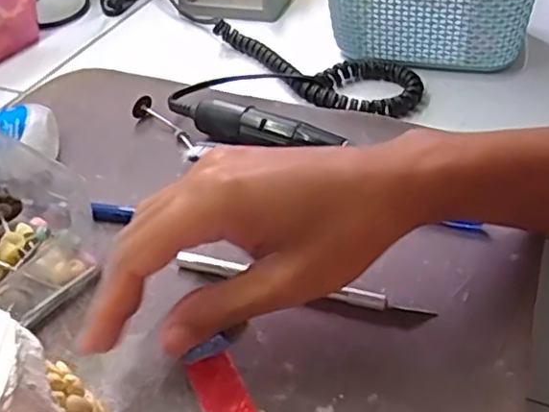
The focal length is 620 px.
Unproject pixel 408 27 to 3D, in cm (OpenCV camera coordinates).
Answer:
(10.2, -13.6, 44.8)

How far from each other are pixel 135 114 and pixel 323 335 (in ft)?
0.752

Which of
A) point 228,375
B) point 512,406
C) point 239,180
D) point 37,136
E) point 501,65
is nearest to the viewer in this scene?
point 239,180

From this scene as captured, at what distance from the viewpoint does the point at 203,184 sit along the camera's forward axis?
24.9 centimetres

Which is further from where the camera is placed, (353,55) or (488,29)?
(353,55)

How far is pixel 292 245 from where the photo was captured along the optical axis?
25.0cm

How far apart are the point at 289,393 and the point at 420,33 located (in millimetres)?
285

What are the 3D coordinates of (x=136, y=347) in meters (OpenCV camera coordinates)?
(-0.065, 0.066, 0.320)

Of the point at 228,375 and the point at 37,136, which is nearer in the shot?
the point at 228,375

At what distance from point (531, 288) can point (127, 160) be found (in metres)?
0.268

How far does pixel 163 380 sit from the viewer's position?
0.304 metres

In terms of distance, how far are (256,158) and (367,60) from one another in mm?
254

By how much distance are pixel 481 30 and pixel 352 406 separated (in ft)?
0.943

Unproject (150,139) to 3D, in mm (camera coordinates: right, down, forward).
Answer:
(-85, -48, 440)

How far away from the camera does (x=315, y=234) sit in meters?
0.249

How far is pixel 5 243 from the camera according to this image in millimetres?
353

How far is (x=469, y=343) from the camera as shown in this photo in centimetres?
29.9

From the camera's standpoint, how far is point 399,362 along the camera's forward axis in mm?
295

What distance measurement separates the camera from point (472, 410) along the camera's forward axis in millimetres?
275

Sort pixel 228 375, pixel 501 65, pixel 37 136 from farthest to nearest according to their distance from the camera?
pixel 501 65, pixel 37 136, pixel 228 375

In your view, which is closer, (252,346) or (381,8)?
(252,346)

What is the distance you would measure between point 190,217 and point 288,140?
157 mm

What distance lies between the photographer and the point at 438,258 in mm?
333
